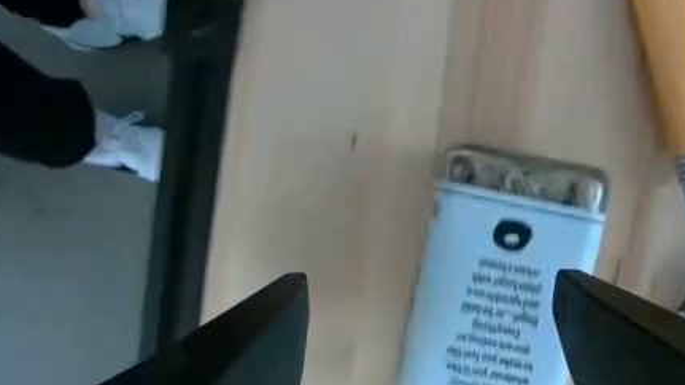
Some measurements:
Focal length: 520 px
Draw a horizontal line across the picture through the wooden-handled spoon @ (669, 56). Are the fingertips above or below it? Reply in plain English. In the picture, the fingertips are below the wooden-handled spoon @ (669, 56).
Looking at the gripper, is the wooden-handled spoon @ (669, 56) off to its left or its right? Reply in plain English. To grasp the wooden-handled spoon @ (669, 56), the jaws have to slide right.
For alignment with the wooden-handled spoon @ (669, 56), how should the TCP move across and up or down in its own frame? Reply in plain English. In the end effector's frame, pointing the fingers straight at the wooden-handled spoon @ (669, 56) calls for a shift of 7.3cm right and 4.5cm up.
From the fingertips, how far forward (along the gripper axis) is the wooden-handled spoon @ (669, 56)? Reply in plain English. Along the gripper's pointing direction, the wooden-handled spoon @ (669, 56) lies ahead of the fingertips by 6.6cm.
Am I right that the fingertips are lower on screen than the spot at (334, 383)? No.
